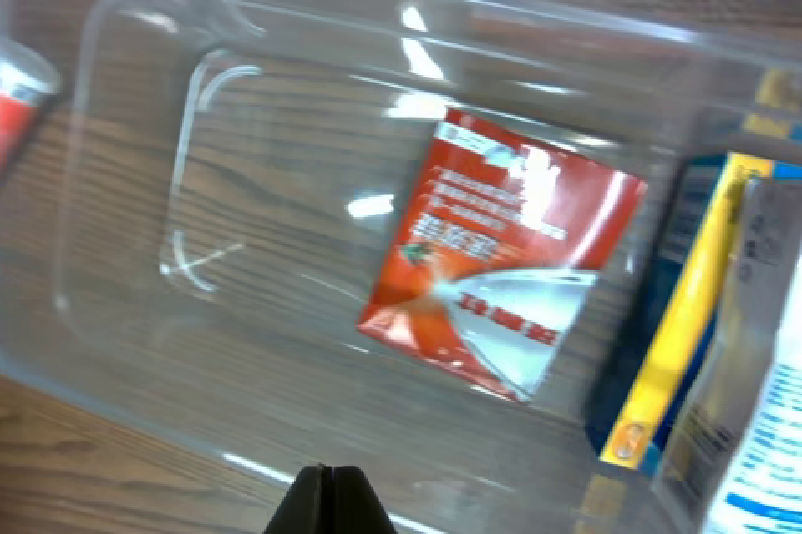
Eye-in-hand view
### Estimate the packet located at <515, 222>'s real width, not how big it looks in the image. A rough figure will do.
7 centimetres

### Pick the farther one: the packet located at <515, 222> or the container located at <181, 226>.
The container

